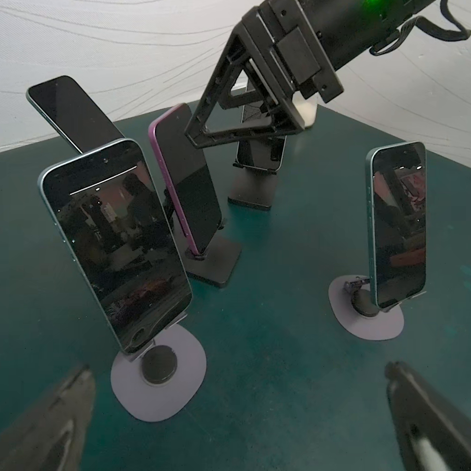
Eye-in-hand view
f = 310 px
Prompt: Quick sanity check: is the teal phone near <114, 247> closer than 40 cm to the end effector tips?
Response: yes

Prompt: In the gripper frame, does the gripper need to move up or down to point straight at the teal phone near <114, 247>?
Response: down

